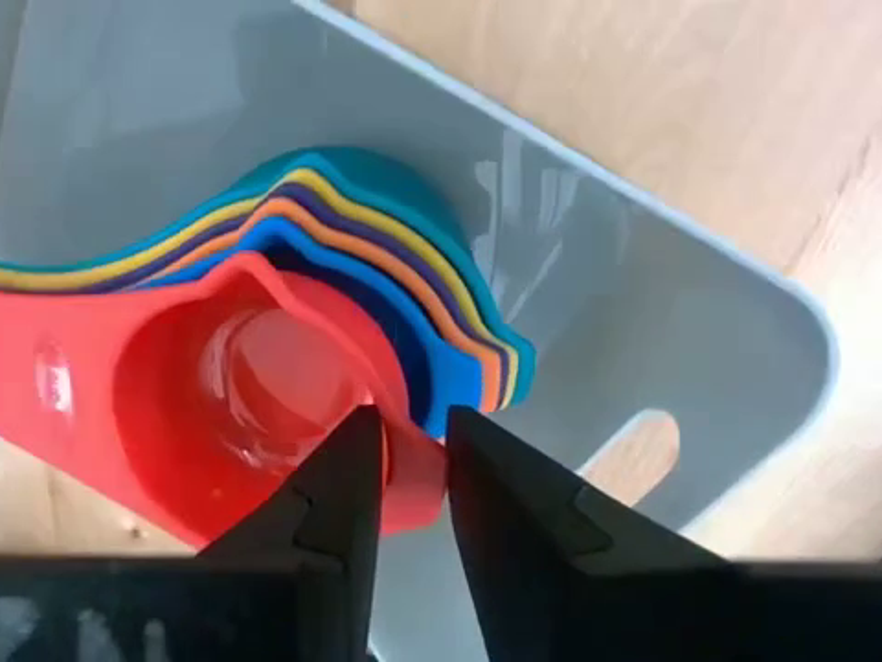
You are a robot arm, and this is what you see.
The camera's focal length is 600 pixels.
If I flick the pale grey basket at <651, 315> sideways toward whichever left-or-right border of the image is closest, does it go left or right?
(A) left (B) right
(B)

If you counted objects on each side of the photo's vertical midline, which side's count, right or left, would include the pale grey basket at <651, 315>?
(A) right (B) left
(A)

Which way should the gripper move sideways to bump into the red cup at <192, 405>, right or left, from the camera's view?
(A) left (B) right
(A)

